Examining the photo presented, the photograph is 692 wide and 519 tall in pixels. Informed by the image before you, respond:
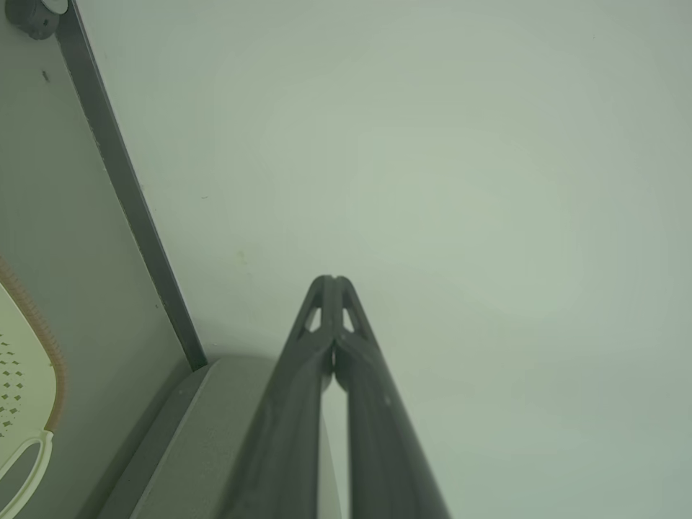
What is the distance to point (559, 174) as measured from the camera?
0.51 meters

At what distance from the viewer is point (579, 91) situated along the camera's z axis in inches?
18.78

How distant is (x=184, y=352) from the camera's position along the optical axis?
0.74 metres

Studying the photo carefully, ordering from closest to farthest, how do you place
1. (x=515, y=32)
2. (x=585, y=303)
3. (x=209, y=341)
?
(x=515, y=32) → (x=585, y=303) → (x=209, y=341)

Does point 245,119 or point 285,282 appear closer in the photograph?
point 245,119

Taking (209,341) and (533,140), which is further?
(209,341)

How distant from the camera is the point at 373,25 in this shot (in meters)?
0.46

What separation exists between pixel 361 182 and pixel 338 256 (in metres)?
0.14

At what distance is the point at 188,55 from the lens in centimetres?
48.1

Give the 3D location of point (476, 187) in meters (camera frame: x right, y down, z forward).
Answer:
(0.189, -0.105, 0.525)

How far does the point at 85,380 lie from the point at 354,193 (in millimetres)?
531

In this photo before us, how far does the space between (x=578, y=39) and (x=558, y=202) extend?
0.21m

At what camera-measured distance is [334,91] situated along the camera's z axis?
48.0cm

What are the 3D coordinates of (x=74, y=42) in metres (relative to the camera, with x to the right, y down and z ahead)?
(-0.398, -0.320, 0.488)

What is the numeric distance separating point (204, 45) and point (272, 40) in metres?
0.10

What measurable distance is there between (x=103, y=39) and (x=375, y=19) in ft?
1.28

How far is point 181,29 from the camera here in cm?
47.9

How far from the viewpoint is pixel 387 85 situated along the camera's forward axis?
18.91 inches

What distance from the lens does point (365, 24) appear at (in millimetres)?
461

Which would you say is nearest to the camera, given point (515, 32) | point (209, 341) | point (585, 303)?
point (515, 32)

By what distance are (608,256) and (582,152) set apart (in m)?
0.17

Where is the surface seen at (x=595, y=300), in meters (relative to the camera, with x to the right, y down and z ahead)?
(0.398, 0.067, 0.570)

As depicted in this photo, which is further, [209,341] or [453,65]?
[209,341]
